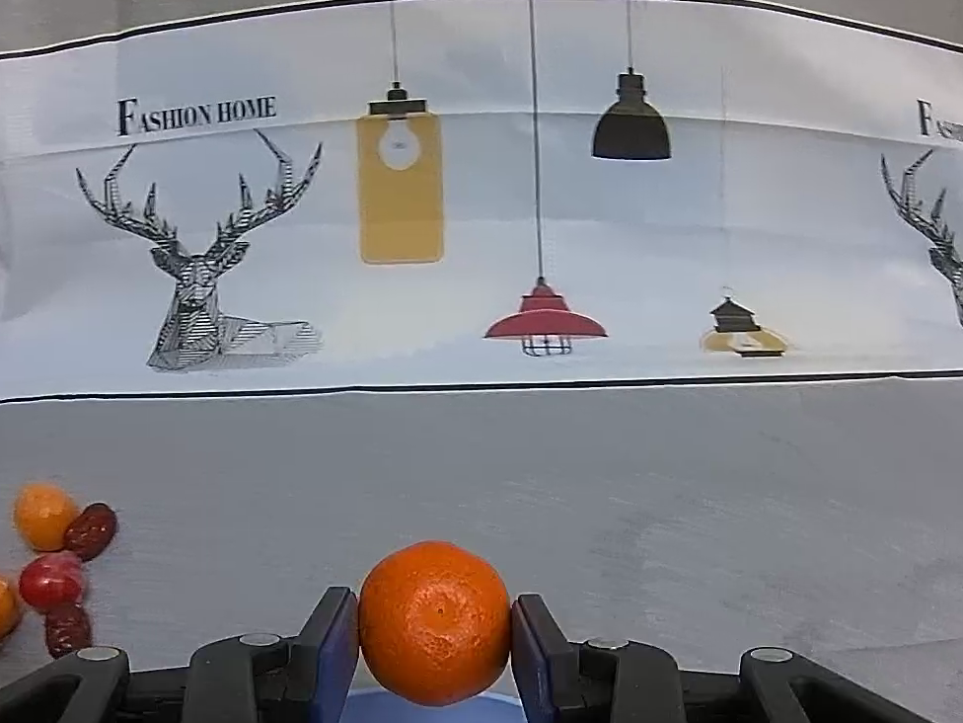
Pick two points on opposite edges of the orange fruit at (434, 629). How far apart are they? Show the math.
Physical span ≈ 3.2 cm
Endpoints: (434, 541), (434, 705)
Span in the image = 705 − 541 = 164 px
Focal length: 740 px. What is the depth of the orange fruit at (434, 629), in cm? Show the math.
Depth = focal length × physical span ÷ span in the image = 740 × 3.2 ÷ 164 = 14.4 cm
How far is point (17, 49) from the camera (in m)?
0.459
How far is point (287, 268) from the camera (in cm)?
52.2
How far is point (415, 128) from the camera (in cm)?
49.3
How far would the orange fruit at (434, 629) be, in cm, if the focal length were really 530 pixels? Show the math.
Depth = focal length × physical span ÷ span in the image = 530 × 3.2 ÷ 164 = 10.3 cm
